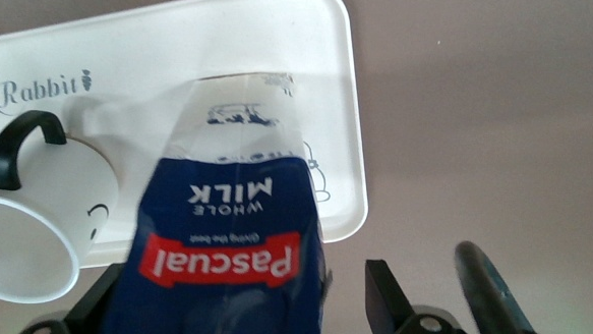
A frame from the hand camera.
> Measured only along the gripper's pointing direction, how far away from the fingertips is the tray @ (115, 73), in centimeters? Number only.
13.0
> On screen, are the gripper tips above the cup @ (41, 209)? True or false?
false
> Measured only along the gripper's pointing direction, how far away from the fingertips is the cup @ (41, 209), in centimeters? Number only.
8.3
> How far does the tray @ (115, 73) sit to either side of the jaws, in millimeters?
103 left
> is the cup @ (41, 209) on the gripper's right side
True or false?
false
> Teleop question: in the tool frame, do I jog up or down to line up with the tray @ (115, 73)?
up
